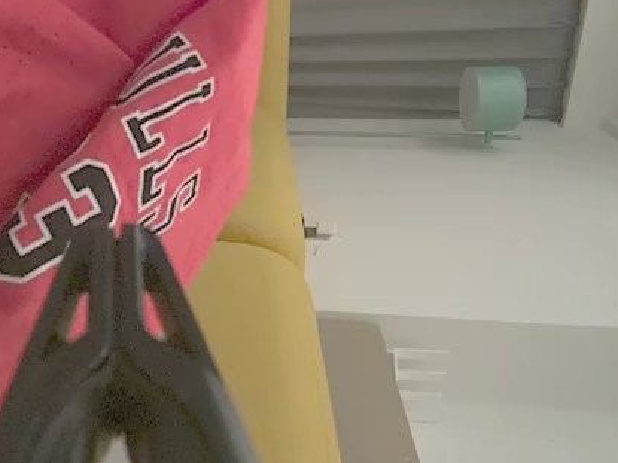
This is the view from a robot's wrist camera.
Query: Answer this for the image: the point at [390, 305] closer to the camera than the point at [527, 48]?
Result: Yep
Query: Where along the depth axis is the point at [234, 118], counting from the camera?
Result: 0.17 m
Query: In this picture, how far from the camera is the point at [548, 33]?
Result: 3.82 m
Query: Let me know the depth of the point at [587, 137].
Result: 3.80 m
